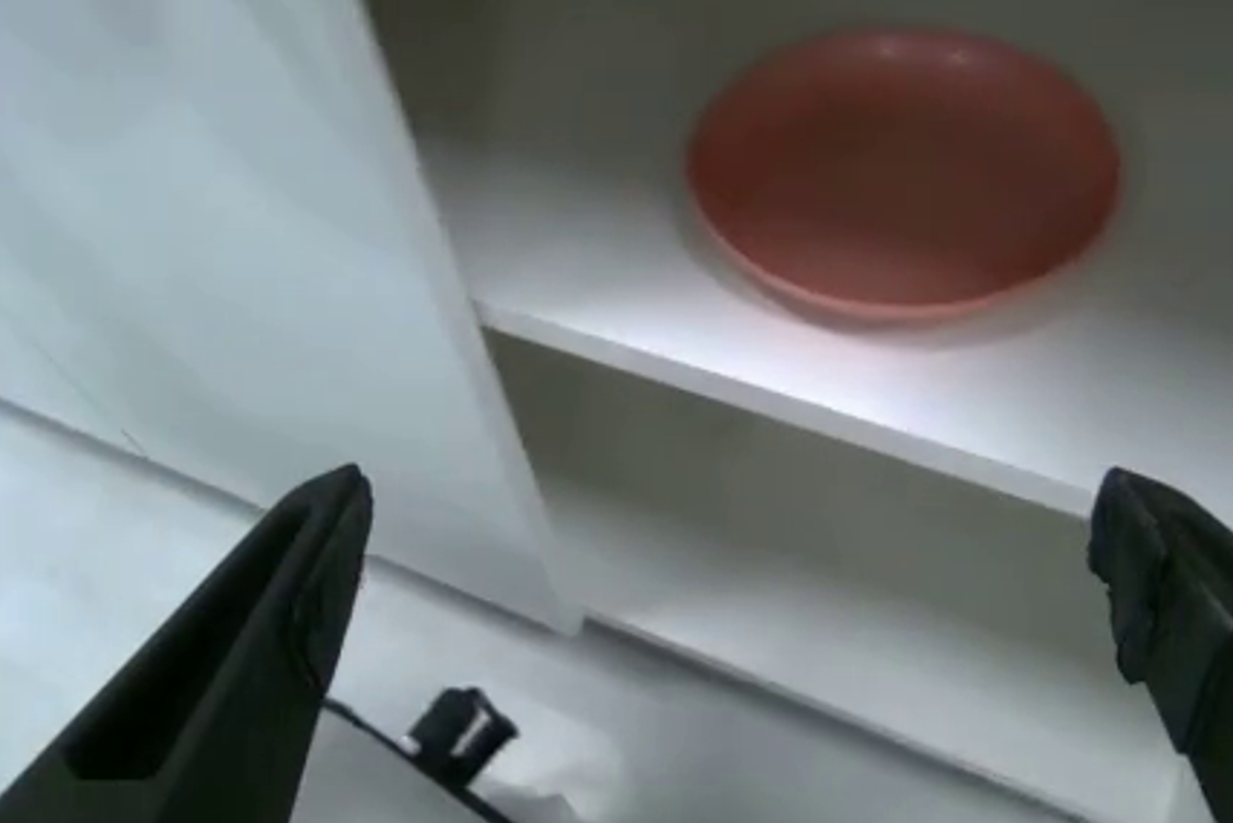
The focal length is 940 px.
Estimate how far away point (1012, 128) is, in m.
0.366
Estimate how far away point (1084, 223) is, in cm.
32.9
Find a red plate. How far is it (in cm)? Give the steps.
Position in the image: (902, 154)
Opposite edges: (688, 176), (1118, 176)
Span in the image = 1118 - 688 = 430 px
Real span: about 15.7 cm
Distance from the camera = focal length * real span / span in the image = 940 * 15.7 / 430 = 34.3 cm
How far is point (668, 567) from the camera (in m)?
0.584
